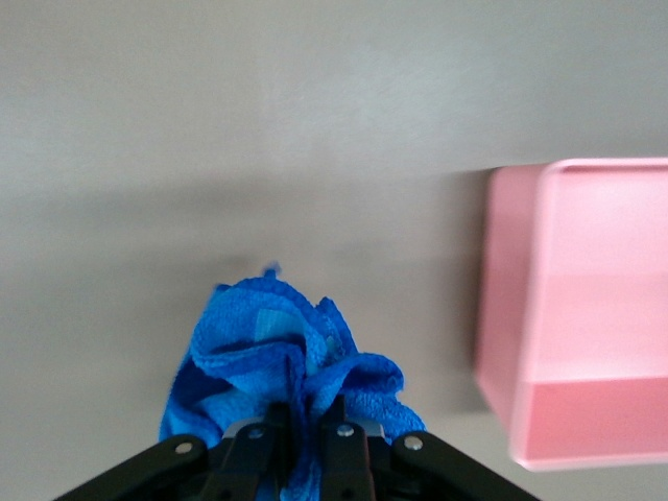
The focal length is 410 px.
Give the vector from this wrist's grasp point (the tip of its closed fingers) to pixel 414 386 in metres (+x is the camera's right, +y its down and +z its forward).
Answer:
(0.088, 0.072, 0.231)

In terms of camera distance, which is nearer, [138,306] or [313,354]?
[313,354]

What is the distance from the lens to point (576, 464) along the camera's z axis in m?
0.321

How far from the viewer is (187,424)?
0.142 meters

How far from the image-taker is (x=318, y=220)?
1.138 feet

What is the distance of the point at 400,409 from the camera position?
0.145m

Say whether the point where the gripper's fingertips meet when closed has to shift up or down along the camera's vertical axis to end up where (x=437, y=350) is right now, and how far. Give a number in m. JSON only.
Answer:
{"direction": "down", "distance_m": 0.034}

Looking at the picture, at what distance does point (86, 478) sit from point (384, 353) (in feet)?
1.056

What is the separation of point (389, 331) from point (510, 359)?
107mm

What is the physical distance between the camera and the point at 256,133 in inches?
12.80

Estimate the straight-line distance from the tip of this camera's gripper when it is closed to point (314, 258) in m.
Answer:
0.199

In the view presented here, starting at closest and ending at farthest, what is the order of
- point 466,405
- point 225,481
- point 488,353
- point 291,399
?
point 225,481
point 291,399
point 488,353
point 466,405

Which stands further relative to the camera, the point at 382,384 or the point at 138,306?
the point at 138,306

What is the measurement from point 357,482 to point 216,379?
7.6cm

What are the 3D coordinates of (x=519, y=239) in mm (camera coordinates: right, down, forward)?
(137, -9, 301)

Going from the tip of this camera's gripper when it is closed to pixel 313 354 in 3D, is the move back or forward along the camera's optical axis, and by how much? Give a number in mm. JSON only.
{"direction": "back", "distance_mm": 23}

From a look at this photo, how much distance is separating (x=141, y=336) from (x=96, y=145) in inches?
6.62

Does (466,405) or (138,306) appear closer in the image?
(138,306)

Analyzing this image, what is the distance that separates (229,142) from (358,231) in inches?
5.11

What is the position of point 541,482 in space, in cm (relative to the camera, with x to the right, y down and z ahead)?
(22.4, 25.3, 43.8)

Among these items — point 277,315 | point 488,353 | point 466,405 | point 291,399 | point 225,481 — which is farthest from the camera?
point 466,405

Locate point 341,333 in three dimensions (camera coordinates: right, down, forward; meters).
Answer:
(0.002, 0.036, 0.178)

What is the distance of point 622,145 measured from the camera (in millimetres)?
346

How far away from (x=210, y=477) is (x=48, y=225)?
0.329 metres

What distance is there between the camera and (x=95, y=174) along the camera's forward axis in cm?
32.5

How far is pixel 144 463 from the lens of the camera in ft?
0.334

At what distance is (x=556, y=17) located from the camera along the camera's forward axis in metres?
0.318
